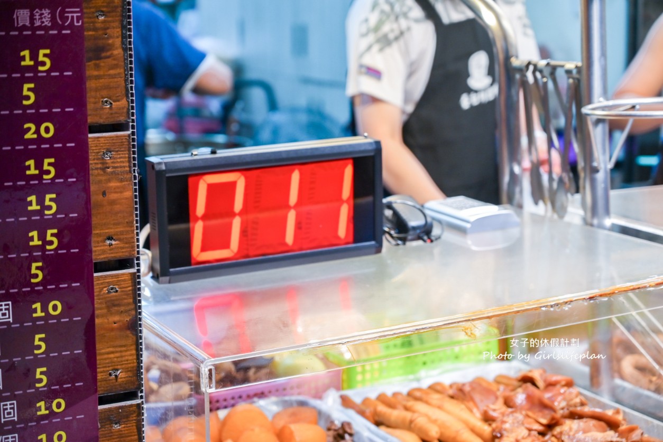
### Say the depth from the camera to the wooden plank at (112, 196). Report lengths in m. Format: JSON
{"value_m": 1.388}

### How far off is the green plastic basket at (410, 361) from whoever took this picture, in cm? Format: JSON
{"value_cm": 200.5}

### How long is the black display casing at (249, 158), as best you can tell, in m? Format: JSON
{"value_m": 0.360}

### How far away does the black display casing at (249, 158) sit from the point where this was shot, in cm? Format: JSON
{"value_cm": 180.0}

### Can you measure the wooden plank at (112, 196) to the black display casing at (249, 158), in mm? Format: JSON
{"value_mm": 438}

